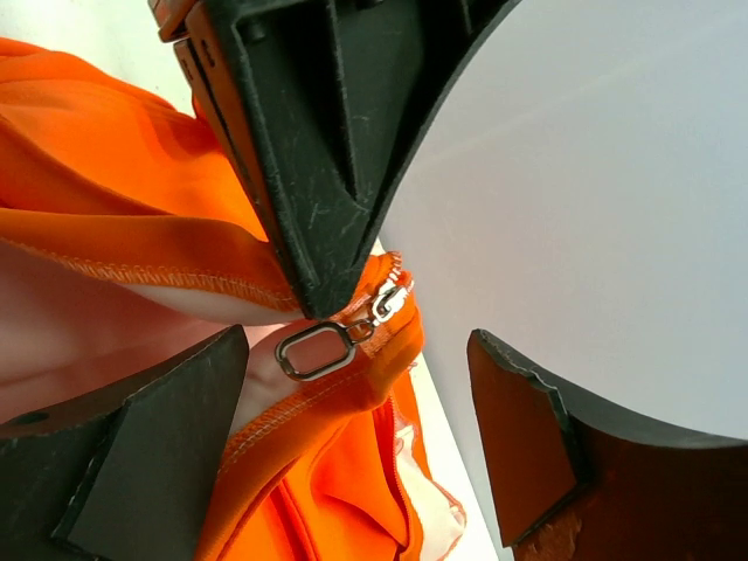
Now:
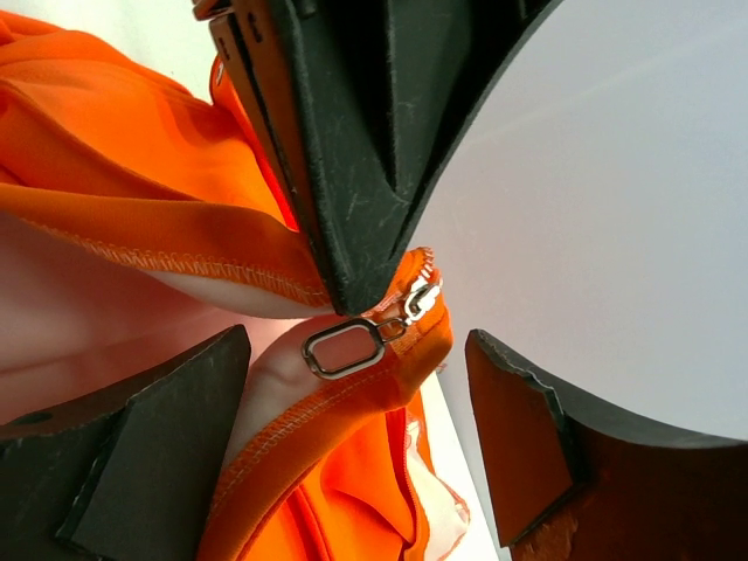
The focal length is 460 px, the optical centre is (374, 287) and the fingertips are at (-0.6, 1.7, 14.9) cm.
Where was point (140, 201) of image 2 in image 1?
[115, 218]
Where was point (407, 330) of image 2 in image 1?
[375, 331]
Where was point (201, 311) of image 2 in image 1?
[188, 321]
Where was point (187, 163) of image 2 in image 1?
[168, 177]
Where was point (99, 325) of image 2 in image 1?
[86, 339]
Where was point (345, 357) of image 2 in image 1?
[318, 359]
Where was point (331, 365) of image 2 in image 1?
[305, 367]
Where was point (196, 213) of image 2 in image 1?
[169, 227]
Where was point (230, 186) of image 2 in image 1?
[209, 199]
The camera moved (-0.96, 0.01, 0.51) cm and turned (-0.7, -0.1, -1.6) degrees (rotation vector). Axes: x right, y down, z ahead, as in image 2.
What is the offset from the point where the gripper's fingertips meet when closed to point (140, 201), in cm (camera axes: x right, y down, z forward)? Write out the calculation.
In image 1: (115, 218)
Lens distortion: small
Corrected for the turn = (115, 218) rotated by (0.7, 0.1, 1.6) degrees = (118, 205)
Shift in x = 118 - 140 = -22 px
Pixels from centre = 118 - 374 = -256 px
Depth = (focal length * move right - pixels from centre * move ahead) / shift = (460 * (-0.96) - (-256) * 0.51) / (-22) = (-441.6 - (-130.56)) / (-22) = -311.04 / (-22) = 14.1 cm
Right of the camera = (x - centre x) * depth / focal length = (140 - 374) * 14.1 / 460 = -7.2 cm
Down from the camera = (y - centre y) * depth / focal length = (201 - 287) * 14.1 / 460 = -2.6 cm
From the fingertips = (right, down, depth) - fingertips = (-7.2, -2.6, 14.1) - (-0.6, 1.7, 14.9) = (-6.6, -4.3, -0.8) cm
Between the fingers? no
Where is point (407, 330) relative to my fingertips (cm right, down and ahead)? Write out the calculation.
In image 1: (375, 331)
Lens distortion: small
Corrected for the turn = (375, 331) rotated by (0.7, 0.1, 1.6) degrees = (375, 325)
Shift in x = 375 - 407 = -32 px
Pixels from centre = 375 - 374 = 1 px
Depth = (focal length * move right - pixels from centre * move ahead) / shift = (460 * (-0.96) - 1 * 0.51) / (-32) = (-441.6 - 0.51) / (-32) = -442.11 / (-32) = 13.8 cm
Right of the camera = (x - centre x) * depth / focal length = (407 - 374) * 13.8 / 460 = 1.0 cm
Down from the camera = (y - centre y) * depth / focal length = (330 - 287) * 13.8 / 460 = 1.3 cm
From the fingertips = (right, down, depth) - fingertips = (1.0, 1.3, 13.8) - (-0.6, 1.7, 14.9) = (1.6, -0.4, -1.1) cm
Between the fingers? maybe
